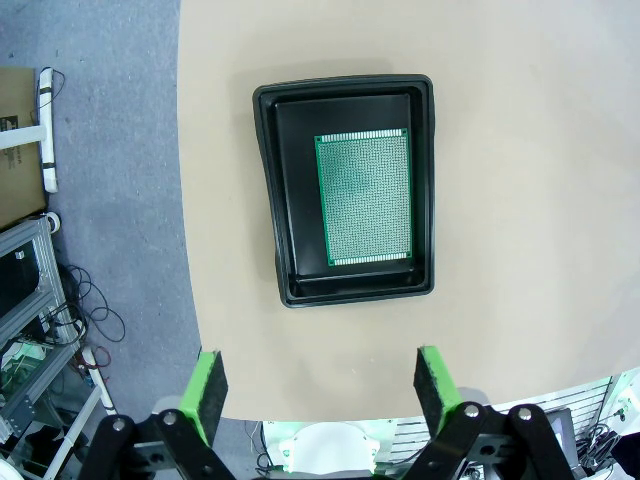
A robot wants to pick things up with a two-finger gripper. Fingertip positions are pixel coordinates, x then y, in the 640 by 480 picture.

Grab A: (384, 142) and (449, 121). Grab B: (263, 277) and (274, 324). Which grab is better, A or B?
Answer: A

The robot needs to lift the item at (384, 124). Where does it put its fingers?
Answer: [[399, 188], [436, 185]]

